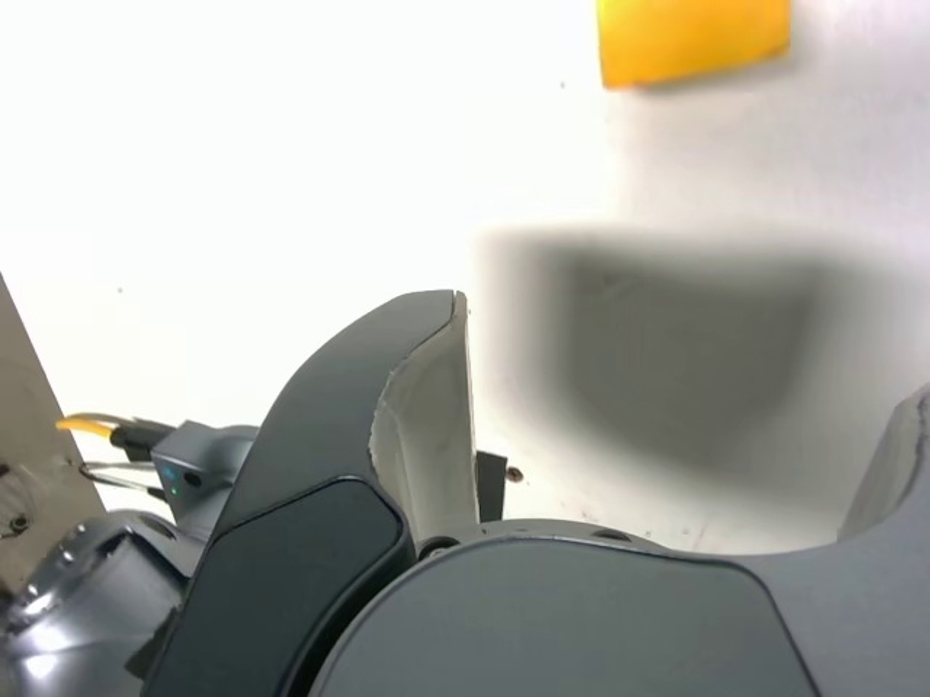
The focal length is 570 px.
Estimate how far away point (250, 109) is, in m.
0.215
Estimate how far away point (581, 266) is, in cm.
20.6
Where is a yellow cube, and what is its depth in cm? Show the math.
Location: (696, 38)
Edges: (597, 44), (789, 44)
Size in pixels = 789 - 597 = 192 px
Actual size ≈ 4.1 cm
Depth = focal length · actual size / size in pixels = 570 · 4.1 / 192 = 12.2 cm
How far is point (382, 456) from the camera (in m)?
0.080
